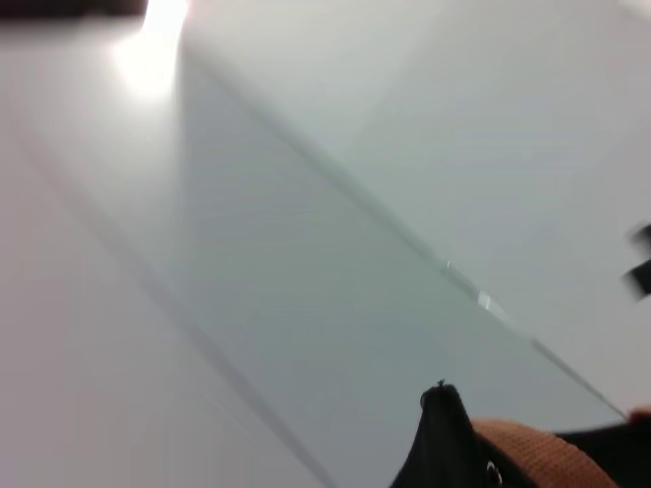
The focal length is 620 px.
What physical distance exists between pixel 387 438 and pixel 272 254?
256 millimetres

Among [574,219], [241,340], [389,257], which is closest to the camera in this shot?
[241,340]

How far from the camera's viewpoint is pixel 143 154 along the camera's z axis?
79.9 centimetres

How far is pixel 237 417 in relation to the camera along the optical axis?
23.85 inches

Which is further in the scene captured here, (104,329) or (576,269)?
(576,269)

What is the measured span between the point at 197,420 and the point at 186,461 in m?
0.04

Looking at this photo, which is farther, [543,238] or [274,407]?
[543,238]

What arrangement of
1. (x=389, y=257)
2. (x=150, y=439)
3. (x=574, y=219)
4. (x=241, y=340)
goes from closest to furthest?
(x=150, y=439), (x=241, y=340), (x=574, y=219), (x=389, y=257)

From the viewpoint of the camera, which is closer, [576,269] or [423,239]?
[576,269]

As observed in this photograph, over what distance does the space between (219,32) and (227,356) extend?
0.57 metres

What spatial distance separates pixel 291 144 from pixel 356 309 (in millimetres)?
322

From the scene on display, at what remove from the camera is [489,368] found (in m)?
0.76

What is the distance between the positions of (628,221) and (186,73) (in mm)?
684

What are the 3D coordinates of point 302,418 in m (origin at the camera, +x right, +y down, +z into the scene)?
(-0.016, 0.174, 0.628)

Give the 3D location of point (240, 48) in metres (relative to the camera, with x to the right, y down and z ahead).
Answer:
(-0.122, -0.310, 0.970)

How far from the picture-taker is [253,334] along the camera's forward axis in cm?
67.5

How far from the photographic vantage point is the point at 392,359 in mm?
721

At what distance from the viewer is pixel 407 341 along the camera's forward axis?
0.75 m

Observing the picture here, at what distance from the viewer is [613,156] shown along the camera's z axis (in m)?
0.72

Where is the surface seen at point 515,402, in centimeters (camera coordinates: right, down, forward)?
(23.2, 18.4, 73.8)

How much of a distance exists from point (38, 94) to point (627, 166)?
729 mm

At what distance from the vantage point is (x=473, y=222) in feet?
2.72

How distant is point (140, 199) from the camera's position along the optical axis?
733 mm
